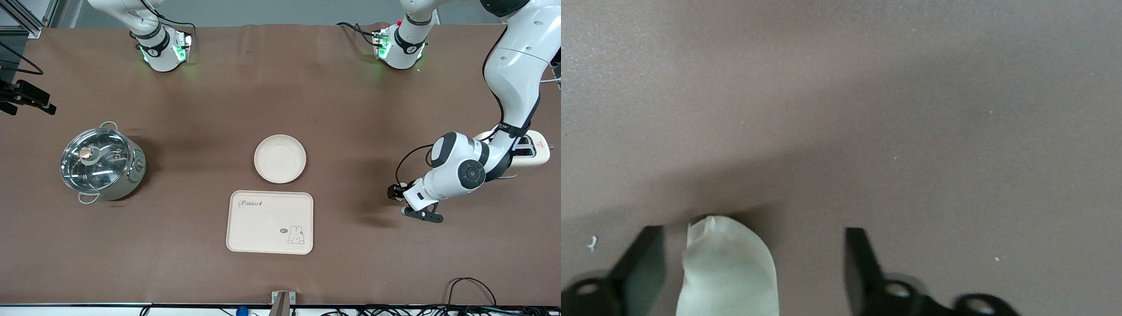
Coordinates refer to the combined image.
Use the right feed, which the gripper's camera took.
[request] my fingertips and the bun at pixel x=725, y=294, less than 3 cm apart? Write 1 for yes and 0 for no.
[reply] 1
